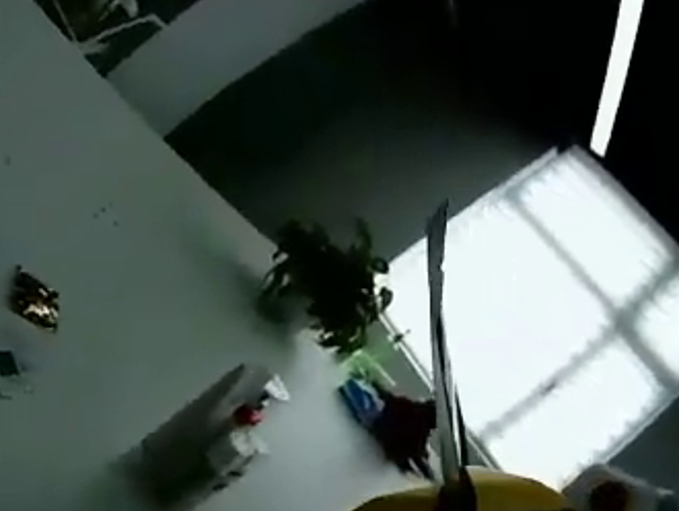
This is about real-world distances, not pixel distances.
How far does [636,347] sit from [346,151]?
2367mm

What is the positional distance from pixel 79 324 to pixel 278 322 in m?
0.76

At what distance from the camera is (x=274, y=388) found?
0.41 metres

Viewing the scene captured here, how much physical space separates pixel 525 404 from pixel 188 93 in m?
3.05

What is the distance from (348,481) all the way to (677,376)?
228.3cm

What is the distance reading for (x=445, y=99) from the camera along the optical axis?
305.9 cm

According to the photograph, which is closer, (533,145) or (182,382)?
(182,382)

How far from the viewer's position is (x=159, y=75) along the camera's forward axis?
104.34 inches

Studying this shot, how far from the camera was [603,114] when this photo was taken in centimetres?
200.3

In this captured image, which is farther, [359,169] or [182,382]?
[359,169]

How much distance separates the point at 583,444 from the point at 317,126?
285.5 centimetres

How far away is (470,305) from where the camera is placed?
8.405 feet

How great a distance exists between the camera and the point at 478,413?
2.31m

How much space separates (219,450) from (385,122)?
9.896 ft

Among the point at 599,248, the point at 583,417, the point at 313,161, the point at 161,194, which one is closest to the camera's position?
the point at 161,194

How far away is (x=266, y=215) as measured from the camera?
3.10 metres

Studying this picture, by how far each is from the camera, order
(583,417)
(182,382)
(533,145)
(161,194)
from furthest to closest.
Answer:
(533,145) > (583,417) > (161,194) > (182,382)

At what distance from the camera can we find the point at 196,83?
2865mm

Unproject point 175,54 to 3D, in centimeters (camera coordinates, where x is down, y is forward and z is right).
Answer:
(-133.0, 259.7, -117.2)

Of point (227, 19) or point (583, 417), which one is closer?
point (583, 417)

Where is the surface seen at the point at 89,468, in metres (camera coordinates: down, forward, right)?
(0.182, 0.313, -0.239)

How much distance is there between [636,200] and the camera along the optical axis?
2375 mm

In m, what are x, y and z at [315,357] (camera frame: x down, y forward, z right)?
(0.307, 1.309, -0.078)
